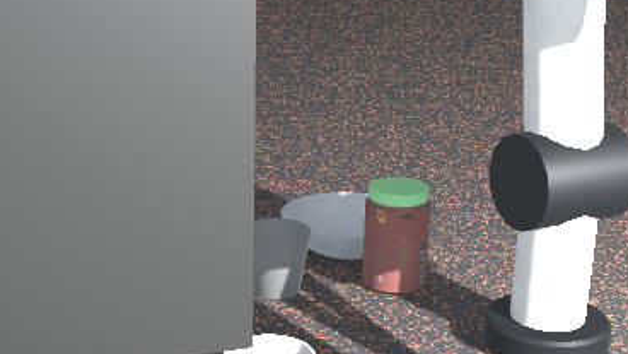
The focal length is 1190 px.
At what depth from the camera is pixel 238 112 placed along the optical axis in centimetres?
101.0

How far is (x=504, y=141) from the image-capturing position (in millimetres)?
1250

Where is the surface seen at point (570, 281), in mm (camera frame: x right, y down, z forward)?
(263, 108, 1259)

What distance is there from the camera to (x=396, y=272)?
1418mm

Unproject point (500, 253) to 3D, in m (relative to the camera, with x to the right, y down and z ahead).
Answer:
(0.239, 0.100, 1.567)

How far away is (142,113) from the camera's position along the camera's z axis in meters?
0.977

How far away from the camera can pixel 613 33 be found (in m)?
2.865

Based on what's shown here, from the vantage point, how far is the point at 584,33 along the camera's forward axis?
3.930 ft

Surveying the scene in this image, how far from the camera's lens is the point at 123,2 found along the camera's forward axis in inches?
37.12

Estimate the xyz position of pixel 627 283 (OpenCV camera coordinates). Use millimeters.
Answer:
(377, 130, 1490)

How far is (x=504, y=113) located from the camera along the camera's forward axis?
220.0 centimetres

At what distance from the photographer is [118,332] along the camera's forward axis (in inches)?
40.57
